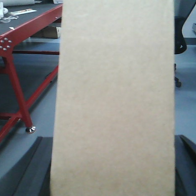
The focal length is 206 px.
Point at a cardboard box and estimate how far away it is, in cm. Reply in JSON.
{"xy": [113, 83], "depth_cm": 7.8}
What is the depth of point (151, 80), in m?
0.08
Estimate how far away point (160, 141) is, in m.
0.08
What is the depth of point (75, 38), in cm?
7.9
